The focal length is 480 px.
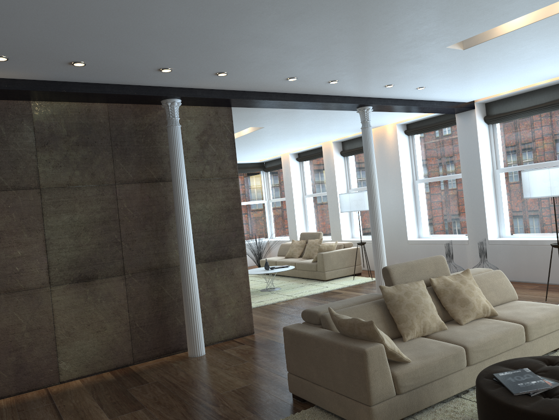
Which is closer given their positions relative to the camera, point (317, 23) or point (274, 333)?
point (317, 23)

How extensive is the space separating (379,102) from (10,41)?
4.83 m

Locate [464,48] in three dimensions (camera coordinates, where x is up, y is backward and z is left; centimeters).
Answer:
(167, -502, -192)

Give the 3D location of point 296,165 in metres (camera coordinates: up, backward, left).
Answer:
(1.20, -13.05, -0.45)

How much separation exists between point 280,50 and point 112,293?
10.2 feet

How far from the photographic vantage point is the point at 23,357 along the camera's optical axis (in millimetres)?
4781

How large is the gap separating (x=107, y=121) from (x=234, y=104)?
1518 mm

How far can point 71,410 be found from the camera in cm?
418

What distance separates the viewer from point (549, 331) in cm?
428

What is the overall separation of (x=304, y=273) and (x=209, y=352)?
489 cm

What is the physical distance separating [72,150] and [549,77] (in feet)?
20.7

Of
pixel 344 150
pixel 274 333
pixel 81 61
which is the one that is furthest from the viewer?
pixel 344 150

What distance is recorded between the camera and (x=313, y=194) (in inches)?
502

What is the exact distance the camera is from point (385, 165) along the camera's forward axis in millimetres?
10011

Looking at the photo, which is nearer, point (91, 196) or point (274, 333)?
point (91, 196)

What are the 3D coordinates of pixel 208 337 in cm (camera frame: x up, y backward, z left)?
(-153, -584, 85)

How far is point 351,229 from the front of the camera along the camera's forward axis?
11573 millimetres

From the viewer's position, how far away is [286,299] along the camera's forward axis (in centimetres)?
820

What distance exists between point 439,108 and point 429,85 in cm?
137

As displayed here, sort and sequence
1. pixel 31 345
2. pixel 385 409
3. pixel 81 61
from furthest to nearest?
pixel 31 345 > pixel 81 61 > pixel 385 409

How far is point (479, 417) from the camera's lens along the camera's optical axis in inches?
117

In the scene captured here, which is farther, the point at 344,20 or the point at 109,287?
the point at 109,287

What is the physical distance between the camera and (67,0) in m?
3.06
